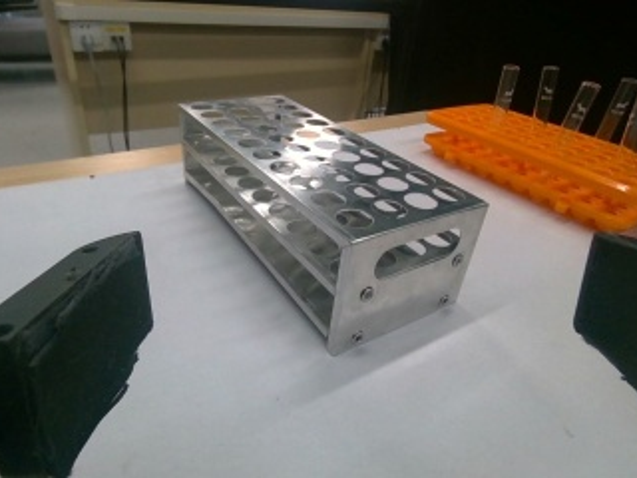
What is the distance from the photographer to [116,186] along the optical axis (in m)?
0.384

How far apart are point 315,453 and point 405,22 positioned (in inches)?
61.06

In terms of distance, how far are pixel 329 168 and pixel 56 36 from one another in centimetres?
148.7

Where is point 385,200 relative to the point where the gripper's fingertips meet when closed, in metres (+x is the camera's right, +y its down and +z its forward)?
(0.027, -0.028, 0.124)

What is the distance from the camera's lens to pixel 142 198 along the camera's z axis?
0.371 metres

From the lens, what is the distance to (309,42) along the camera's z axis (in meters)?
1.717

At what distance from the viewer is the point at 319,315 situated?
24.1 centimetres

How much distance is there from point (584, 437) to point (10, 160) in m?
2.541

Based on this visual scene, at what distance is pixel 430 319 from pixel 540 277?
10.9 cm

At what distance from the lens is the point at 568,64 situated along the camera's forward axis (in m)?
1.157

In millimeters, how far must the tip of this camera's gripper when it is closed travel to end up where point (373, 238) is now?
94

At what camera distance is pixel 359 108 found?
1.968 meters

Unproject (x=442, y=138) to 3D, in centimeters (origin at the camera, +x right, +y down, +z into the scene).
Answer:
(14.8, -12.0, 51.3)

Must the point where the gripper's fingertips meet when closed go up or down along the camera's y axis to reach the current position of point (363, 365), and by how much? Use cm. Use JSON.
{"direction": "down", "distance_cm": 6.1}

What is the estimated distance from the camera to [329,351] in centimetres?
23.3

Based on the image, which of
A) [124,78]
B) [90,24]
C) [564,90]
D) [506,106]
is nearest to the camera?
[506,106]

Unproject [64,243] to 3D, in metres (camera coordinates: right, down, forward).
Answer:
(-0.179, 0.003, 0.300)

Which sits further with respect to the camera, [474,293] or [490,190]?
[490,190]

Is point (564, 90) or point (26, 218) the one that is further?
point (564, 90)

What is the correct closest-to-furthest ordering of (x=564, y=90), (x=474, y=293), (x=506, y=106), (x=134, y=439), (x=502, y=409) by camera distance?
1. (x=134, y=439)
2. (x=502, y=409)
3. (x=474, y=293)
4. (x=506, y=106)
5. (x=564, y=90)

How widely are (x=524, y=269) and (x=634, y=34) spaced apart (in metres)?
1.030

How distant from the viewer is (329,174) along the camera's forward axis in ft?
0.857

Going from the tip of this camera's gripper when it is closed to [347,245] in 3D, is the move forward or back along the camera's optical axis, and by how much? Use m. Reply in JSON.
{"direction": "forward", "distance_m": 0.087}

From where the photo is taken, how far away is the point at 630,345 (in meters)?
0.080

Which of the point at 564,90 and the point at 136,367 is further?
the point at 564,90

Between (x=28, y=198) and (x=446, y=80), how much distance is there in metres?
1.466

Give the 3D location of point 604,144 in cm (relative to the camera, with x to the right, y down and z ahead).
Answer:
(30.3, -10.0, 45.6)
